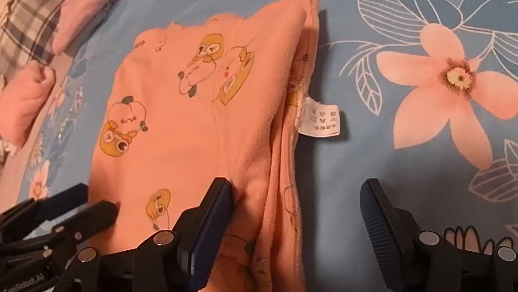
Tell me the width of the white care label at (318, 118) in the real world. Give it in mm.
21
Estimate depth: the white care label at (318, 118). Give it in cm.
14.2
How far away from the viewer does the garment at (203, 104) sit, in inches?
6.3
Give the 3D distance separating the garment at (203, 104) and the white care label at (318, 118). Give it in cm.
7.0
